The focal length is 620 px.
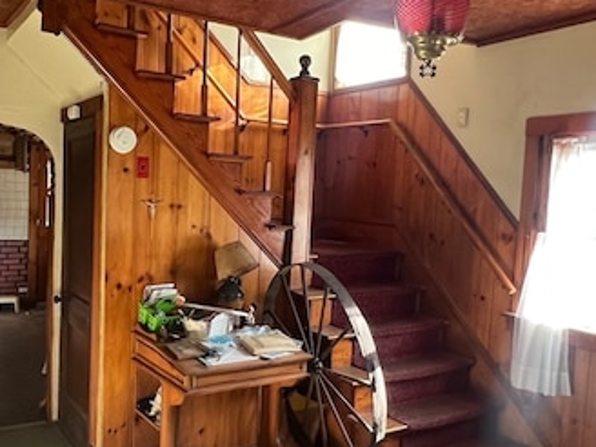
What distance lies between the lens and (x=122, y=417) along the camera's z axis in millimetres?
3422

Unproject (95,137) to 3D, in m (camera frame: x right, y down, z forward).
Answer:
(-1.13, -0.48, 3.41)

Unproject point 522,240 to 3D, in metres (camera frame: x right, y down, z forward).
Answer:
(1.30, 0.10, 3.70)

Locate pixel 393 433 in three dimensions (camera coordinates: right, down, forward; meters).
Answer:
(0.50, 1.11, 3.29)

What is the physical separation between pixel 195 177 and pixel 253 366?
1150 mm

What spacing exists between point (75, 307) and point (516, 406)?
2.73 meters

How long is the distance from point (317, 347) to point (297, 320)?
21 cm

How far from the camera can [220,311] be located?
329 cm

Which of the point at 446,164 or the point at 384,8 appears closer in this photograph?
the point at 384,8

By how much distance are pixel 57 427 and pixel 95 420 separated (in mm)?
833

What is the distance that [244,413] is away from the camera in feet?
11.5

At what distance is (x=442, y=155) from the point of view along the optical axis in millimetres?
4228

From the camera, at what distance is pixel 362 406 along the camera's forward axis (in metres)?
3.35

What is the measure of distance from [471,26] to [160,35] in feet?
5.74

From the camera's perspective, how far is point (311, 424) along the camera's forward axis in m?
3.55

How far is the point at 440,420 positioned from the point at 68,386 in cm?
233

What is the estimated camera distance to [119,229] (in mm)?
3330

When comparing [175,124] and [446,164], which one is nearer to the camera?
[175,124]

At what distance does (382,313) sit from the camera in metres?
4.06

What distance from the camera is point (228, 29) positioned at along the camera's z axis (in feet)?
14.6

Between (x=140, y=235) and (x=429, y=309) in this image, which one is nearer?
(x=140, y=235)
